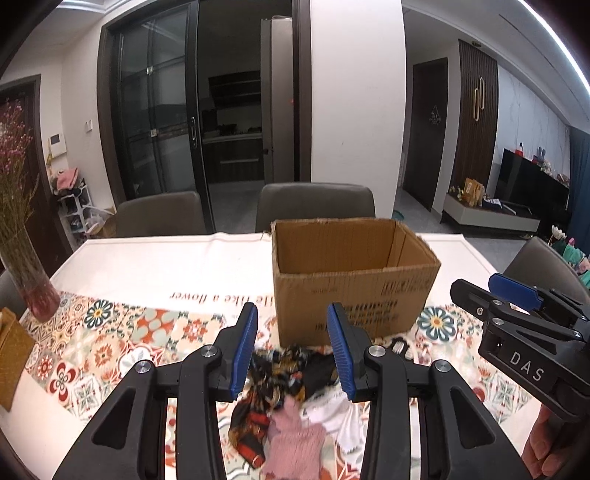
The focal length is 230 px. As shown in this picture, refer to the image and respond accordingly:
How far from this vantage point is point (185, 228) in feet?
2.185

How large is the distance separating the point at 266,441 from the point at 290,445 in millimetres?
47

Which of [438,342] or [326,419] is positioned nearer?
[326,419]

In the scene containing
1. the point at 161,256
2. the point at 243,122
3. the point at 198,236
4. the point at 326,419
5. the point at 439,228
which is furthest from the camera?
the point at 243,122

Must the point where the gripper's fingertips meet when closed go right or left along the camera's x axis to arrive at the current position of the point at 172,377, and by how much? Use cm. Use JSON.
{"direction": "left", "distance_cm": 4.1}

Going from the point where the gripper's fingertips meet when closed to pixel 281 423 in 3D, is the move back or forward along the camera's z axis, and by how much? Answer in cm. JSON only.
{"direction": "forward", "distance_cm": 8.5}

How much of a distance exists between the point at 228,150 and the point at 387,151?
249.3 cm

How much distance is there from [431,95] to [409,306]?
127.73 inches

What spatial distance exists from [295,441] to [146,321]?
353 millimetres

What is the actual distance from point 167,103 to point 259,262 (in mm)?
1413

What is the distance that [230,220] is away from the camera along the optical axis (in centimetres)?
233.4

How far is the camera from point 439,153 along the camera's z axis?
220.1 centimetres

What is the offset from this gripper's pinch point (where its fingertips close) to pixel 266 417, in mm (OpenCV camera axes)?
(-31, 171, 95)

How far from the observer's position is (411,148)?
2.908 meters

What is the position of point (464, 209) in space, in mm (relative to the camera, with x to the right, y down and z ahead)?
(1755, -427, 1793)

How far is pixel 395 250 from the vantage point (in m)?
0.399

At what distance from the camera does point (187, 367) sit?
64 mm

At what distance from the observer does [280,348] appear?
13.32 inches

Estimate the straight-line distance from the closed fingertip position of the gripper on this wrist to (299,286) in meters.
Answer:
0.129

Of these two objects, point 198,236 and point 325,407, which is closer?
point 325,407

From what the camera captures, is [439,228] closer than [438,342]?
No

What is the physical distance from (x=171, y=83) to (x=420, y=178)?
314.2cm

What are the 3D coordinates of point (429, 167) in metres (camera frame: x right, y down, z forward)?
(1.827, -1.116, 2.481)

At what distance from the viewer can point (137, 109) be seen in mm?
1110

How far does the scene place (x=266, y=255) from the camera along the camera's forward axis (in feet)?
1.823

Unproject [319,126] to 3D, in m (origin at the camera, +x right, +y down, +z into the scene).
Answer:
(0.156, -0.726, 1.176)

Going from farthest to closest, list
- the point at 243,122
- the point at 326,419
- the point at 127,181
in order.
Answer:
1. the point at 243,122
2. the point at 127,181
3. the point at 326,419
